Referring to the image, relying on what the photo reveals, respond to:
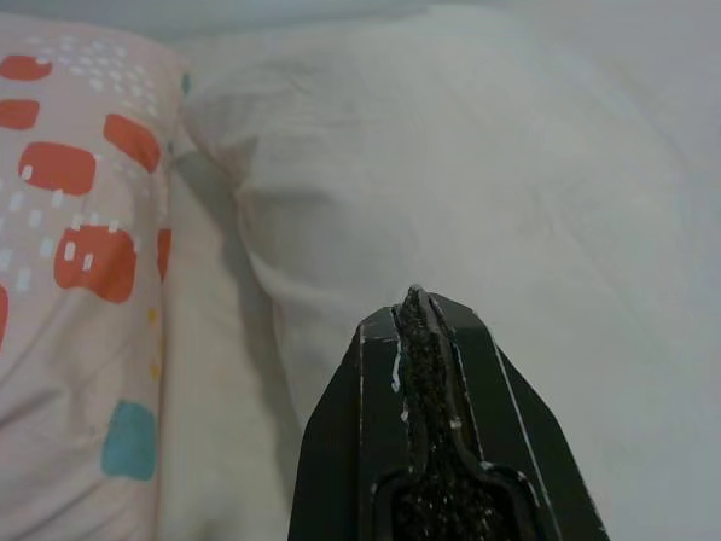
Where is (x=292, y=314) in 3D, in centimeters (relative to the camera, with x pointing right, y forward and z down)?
(-4.3, 31.8, 2.8)

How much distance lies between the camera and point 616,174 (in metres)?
0.294

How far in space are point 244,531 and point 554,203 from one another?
0.293m

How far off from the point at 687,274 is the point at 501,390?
9.28 inches

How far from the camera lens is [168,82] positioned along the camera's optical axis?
2.043 ft

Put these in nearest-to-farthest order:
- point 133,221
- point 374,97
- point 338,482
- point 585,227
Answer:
point 338,482 < point 585,227 < point 374,97 < point 133,221

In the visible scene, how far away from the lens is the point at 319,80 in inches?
15.37

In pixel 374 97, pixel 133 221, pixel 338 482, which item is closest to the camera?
pixel 338 482

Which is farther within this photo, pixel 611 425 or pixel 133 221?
pixel 133 221

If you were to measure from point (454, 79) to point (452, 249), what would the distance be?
0.163m

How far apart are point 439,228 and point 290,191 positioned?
0.122 m

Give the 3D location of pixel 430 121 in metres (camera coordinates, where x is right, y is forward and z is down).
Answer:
(0.046, 0.321, -0.097)

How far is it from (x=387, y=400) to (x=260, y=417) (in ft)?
1.131

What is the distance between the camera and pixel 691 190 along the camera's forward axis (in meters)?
0.295

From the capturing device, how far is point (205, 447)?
0.376 meters

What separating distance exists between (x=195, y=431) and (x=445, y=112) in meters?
0.299

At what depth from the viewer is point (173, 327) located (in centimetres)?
44.2

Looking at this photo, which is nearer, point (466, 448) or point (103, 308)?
point (466, 448)

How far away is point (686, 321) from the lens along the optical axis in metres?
0.235

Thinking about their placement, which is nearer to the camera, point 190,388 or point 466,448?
point 466,448

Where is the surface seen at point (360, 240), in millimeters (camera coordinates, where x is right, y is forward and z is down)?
(0, 280, -16)

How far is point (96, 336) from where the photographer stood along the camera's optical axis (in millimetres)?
350

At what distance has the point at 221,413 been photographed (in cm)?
39.3
